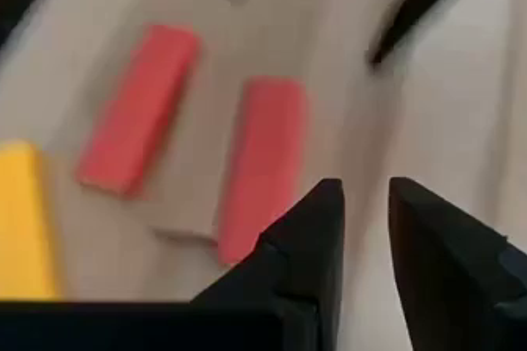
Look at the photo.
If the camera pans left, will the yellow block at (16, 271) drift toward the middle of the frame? Yes
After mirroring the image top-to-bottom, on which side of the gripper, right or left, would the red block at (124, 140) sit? Left
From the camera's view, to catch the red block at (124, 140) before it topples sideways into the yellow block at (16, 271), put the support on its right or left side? Left
